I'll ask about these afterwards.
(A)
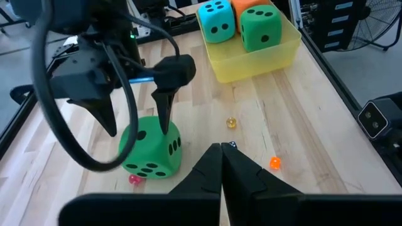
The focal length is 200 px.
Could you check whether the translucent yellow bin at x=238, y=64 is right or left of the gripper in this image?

right

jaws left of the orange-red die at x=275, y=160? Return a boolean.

true

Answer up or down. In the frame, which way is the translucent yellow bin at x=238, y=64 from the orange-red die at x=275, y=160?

up

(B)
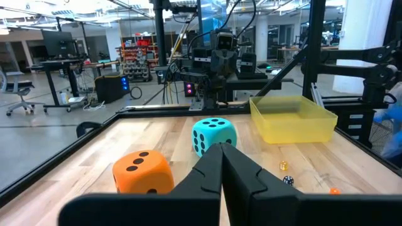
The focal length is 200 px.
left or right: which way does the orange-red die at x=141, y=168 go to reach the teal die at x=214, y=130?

right

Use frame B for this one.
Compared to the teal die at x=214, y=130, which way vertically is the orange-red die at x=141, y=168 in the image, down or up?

down

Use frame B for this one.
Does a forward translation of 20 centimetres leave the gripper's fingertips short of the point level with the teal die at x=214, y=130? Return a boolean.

true

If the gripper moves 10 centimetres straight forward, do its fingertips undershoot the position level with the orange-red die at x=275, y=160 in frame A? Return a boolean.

true

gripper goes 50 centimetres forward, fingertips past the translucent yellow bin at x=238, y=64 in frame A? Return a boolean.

true

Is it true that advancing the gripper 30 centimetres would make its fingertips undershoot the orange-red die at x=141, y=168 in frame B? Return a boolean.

false

